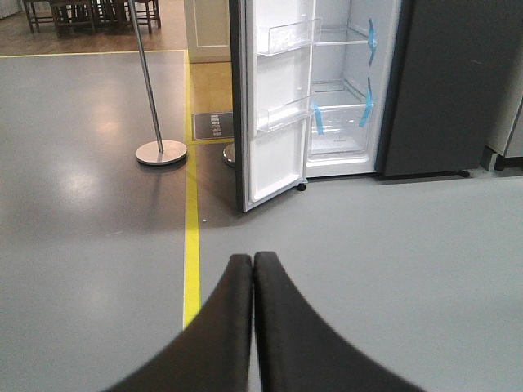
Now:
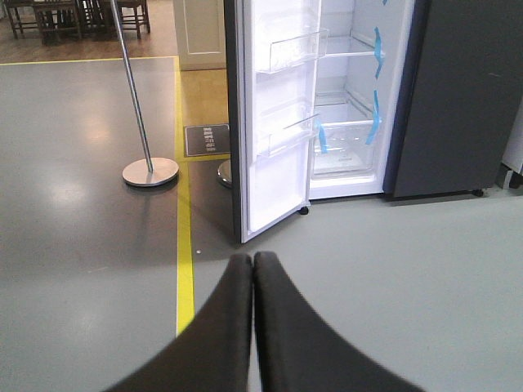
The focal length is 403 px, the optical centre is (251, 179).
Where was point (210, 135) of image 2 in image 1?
[217, 121]
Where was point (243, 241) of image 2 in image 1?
[245, 210]
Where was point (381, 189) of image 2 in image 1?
[373, 169]
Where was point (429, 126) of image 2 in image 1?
[417, 109]
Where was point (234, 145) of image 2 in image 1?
[237, 125]
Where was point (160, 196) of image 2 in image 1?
[170, 173]
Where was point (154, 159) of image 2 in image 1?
[164, 141]
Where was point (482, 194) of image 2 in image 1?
[468, 175]
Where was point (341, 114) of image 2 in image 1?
[337, 100]
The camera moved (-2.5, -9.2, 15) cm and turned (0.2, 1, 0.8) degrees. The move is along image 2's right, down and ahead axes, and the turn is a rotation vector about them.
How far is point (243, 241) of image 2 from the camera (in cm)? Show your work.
Same point in image 1: (245, 210)
Lens distortion: small
With the camera's turn undone = (245, 210) rotated by (-0.2, -1, -0.8) degrees = (238, 212)
Shift in y = 212 - 241 = -29 px
Pixels from centre = 212 - 179 = 33 px
Depth = (focal length * move down - pixels from centre * move ahead) / shift = (403 * (-9.2) - 33 * 15) / (-29) = (-3707.6 - 495) / (-29) = -4202.6 / (-29) = 144.9 cm
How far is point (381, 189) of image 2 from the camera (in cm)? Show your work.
Same point in image 1: (373, 169)
Lens distortion: small
With the camera's turn undone = (373, 169) rotated by (-0.2, -1, -0.8) degrees = (365, 169)
Shift in y = 169 - 189 = -20 px
Pixels from centre = 169 - 179 = -10 px
Depth = (focal length * move down - pixels from centre * move ahead) / shift = (403 * (-9.2) - (-10) * 15) / (-20) = (-3707.6 - (-150)) / (-20) = -3557.6 / (-20) = 177.9 cm
